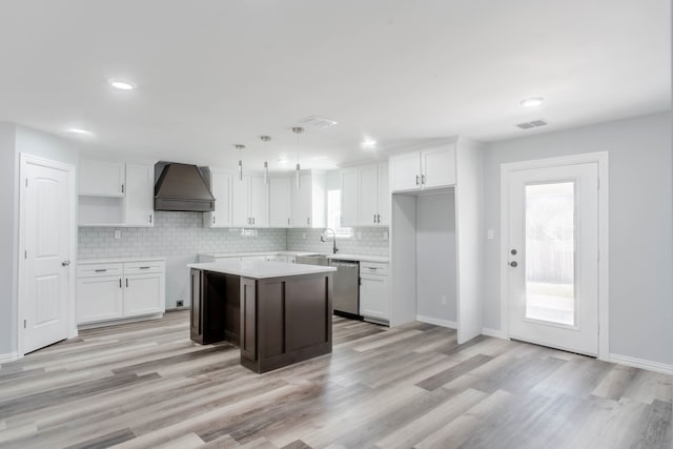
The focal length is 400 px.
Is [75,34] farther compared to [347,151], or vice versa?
[347,151]

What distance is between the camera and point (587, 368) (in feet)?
12.5

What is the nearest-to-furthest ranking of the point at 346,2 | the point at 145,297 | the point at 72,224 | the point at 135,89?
the point at 346,2, the point at 135,89, the point at 72,224, the point at 145,297

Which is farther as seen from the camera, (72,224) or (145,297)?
(145,297)

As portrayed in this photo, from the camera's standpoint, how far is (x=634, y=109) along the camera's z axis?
357 centimetres

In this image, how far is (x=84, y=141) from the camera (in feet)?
15.8

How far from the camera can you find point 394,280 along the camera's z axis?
5.46m

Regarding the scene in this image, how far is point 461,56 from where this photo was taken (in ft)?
8.21

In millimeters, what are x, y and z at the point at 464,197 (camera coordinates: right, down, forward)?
(1522, -326, 4715)

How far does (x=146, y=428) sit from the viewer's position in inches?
105

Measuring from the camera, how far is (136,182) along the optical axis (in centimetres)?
595

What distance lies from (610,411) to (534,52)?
2618 mm

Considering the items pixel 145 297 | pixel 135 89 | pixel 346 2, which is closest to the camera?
pixel 346 2

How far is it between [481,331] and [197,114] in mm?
4147

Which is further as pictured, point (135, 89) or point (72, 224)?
point (72, 224)

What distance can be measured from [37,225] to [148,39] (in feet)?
10.6

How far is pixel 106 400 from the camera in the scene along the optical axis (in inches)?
122

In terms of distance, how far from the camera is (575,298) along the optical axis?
423cm

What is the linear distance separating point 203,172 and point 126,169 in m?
1.23

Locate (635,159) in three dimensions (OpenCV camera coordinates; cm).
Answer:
(289, -63, 382)

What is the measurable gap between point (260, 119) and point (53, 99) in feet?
5.64

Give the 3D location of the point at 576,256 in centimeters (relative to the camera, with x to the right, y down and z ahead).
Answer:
(255, 33, 420)

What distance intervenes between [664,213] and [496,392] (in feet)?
7.52
